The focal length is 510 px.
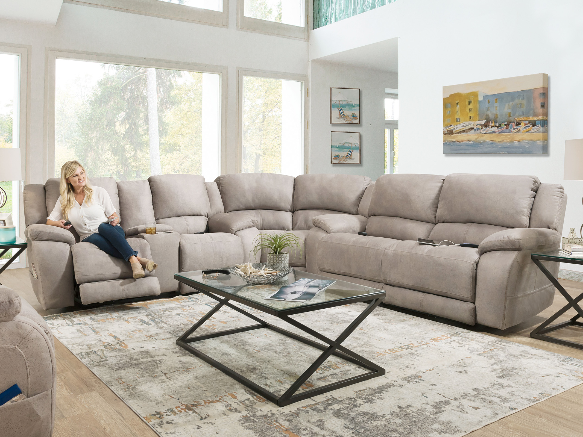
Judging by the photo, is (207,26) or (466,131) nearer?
(466,131)

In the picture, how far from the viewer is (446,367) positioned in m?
2.66

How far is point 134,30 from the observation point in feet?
20.5

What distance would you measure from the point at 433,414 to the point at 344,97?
20.8 ft

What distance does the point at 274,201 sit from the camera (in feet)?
17.5

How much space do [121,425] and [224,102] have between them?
18.1ft

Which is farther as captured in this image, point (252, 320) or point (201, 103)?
point (201, 103)

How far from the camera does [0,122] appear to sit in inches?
219

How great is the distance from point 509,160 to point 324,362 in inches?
140

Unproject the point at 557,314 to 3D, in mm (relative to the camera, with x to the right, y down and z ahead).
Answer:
(1640, 593, 3168)

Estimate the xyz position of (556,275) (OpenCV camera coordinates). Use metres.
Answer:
(1.82, 0.39, 3.52)

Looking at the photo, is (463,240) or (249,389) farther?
(463,240)

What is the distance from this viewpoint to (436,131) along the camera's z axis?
237 inches

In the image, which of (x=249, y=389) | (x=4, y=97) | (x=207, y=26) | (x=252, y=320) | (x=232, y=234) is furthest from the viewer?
(x=207, y=26)

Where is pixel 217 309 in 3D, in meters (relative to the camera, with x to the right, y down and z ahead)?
(-0.46, 0.56, 3.14)

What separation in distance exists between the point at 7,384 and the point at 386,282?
2.70 m

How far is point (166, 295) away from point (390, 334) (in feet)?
6.59

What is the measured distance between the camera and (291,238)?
4.65 meters

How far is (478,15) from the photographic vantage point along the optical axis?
5487mm

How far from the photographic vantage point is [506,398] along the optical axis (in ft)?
7.53

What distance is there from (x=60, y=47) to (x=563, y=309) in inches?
221

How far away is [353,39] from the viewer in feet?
22.6

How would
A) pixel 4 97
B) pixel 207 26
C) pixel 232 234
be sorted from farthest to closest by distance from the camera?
pixel 207 26 → pixel 4 97 → pixel 232 234
